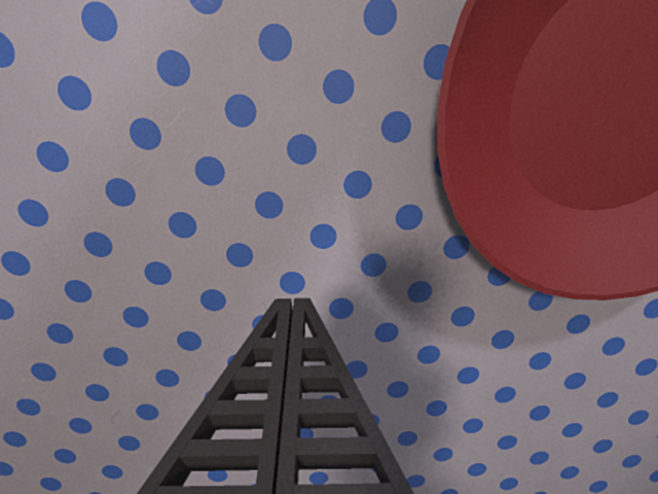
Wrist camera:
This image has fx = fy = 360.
Can you tell how far the spot at pixel <232, 141> is from the camera?
(1) 16.1 cm (2) 7.6 cm

1

What's the depth to the spot at pixel <32, 173>?
(1) 16.3 cm (2) 31.7 cm

1

Tell me the distance between the spot at pixel <367, 85> and the plate located at <555, 142>.
(1) 5.9 cm (2) 4.0 cm (3) 2.6 cm (4) 8.8 cm

4

